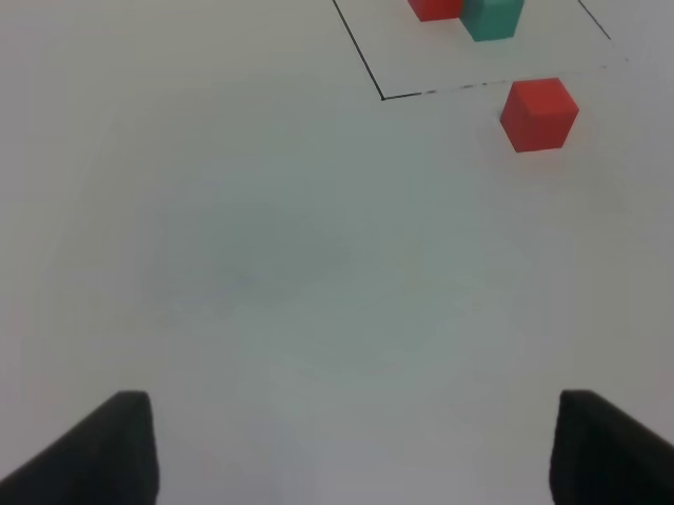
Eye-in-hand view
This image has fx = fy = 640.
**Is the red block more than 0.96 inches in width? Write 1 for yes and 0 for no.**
1

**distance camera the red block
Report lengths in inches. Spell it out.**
nineteen inches

